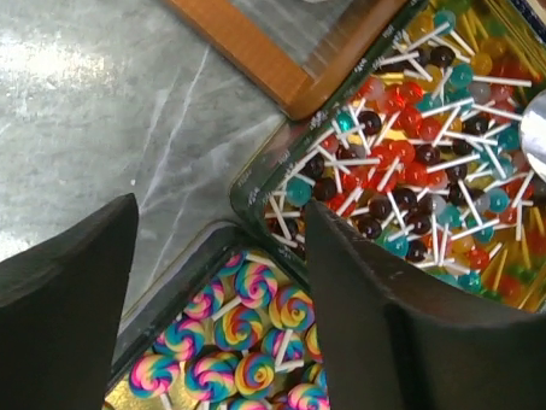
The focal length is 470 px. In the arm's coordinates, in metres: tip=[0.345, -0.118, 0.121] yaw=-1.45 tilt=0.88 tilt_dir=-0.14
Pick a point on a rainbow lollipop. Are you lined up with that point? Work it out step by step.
Rainbow lollipop: pixel (182, 339)
Spot straight below the gripper: (168, 177)
Offset right in the picture: about 0.006 m
Offset up in the picture: about -0.086 m
Picture right, in the arm's axes = (cos(yaw), sin(yaw)) = (cos(-1.45), sin(-1.45)) = (0.121, -0.993)
Picture up, in the arm's axes = (-sin(yaw), cos(yaw)) = (0.993, 0.121)
Move = offset right * picture right + offset up * picture up = 0.006 * (0.121, -0.993) + (-0.086) * (0.993, 0.121) = (-0.085, -0.016) m
Goal = tip + move = (0.345, -0.118) + (-0.085, -0.016) = (0.260, -0.134) m
Distance to move = sqrt((-0.085)^2 + (-0.016)^2) = 0.086 m
Lined up (within 0.02 m)? 0.086 >= 0.02, so no
